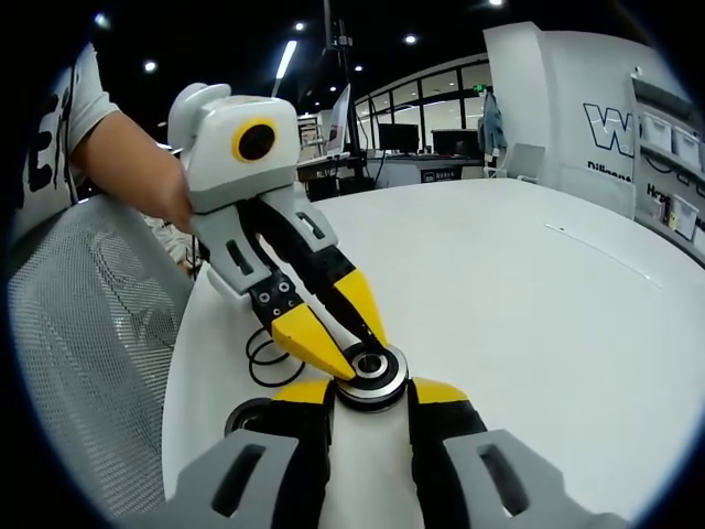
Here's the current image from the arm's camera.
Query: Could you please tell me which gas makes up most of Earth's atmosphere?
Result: Nitrogen
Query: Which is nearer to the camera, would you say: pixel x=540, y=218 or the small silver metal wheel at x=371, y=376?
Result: small silver metal wheel at x=371, y=376
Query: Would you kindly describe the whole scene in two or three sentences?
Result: A wide-angle view looks across a white table in a room with a dark ceiling and bright lights. A person's arm at the left is by a white and grey gripper whose yellow-tipped fingers reach a ring-shaped metal part, while another gripper's fingers come in from the bottom edge. Behind the table are monitors, glass-panelled walls, and shelves holding white bins.
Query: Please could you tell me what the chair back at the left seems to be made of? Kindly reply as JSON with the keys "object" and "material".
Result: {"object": "chair back", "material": "grey mesh"}
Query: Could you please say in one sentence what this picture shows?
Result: Two grippers with yellow-tipped fingers meet over a round metal and black part on a white table in an office-like room.
